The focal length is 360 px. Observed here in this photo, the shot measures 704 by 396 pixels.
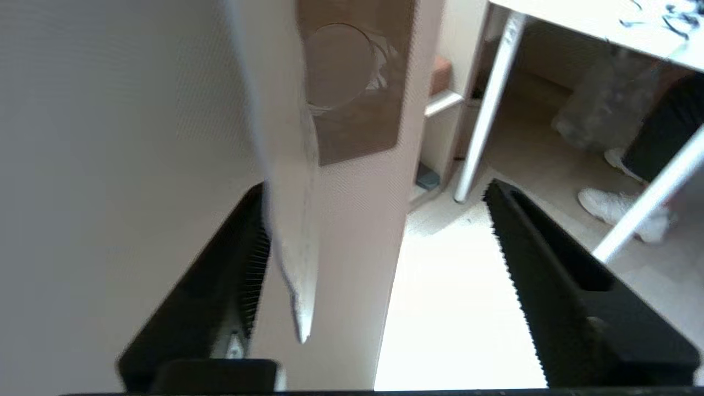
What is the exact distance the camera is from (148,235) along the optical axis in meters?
0.19

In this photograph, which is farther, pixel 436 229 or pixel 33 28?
pixel 436 229

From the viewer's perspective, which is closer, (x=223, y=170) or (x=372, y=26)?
(x=372, y=26)

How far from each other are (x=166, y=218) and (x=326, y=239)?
0.356 ft

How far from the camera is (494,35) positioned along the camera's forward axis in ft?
3.12

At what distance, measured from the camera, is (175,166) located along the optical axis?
16.7cm

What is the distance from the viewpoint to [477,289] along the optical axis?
1.10m

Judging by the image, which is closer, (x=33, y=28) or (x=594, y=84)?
(x=33, y=28)

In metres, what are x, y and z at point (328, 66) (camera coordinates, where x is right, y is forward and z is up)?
(-0.010, 0.148, 0.057)

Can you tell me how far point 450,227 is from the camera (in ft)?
4.11

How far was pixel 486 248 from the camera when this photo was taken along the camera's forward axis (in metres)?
1.20

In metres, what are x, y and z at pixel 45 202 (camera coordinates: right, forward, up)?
(-0.132, 0.151, 0.000)

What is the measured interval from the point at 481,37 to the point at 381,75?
91.6cm

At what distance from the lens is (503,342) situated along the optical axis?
100.1 centimetres

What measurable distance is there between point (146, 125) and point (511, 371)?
3.501 feet

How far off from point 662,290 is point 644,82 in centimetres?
73.4

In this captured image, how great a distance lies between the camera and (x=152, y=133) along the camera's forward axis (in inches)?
6.01
